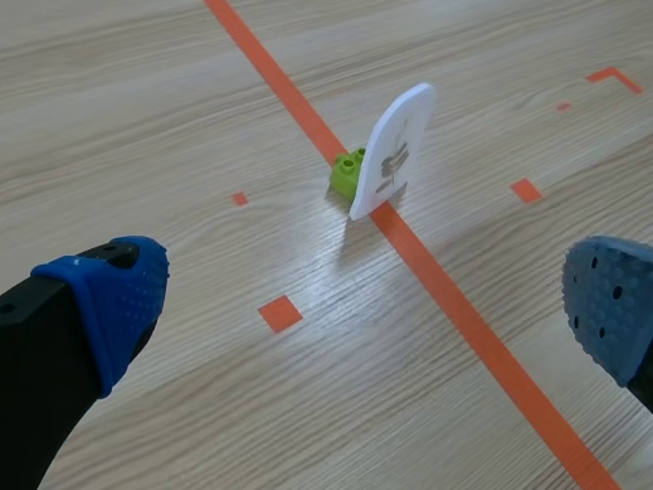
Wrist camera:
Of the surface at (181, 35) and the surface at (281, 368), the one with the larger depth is the surface at (181, 35).
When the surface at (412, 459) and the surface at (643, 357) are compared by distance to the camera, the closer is the surface at (643, 357).
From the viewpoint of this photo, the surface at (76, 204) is 324 mm away.
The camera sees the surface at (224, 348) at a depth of 287 mm.
